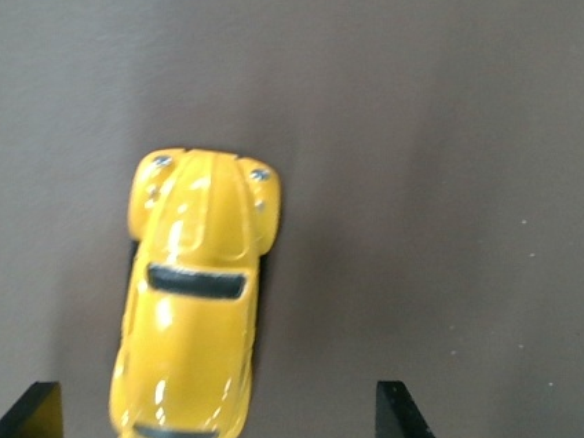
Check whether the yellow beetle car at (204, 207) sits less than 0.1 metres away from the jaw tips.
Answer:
yes
